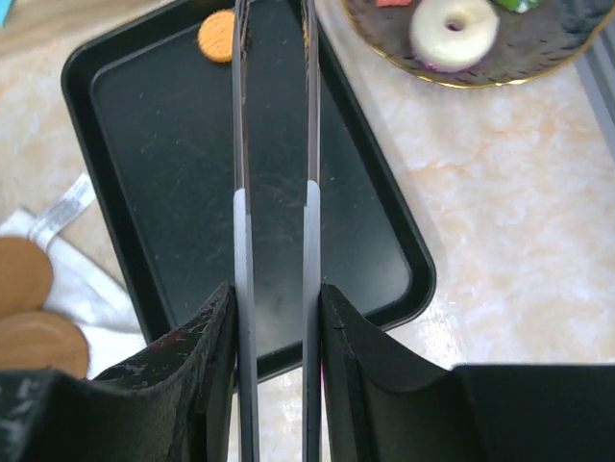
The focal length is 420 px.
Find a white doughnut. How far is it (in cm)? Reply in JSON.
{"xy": [454, 24], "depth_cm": 33.8}
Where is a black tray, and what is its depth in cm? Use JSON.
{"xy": [148, 93], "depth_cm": 39.6}
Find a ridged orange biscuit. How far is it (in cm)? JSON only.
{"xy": [216, 31], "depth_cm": 38.2}
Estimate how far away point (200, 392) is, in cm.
6.6
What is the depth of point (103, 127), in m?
0.397
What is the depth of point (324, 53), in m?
0.364
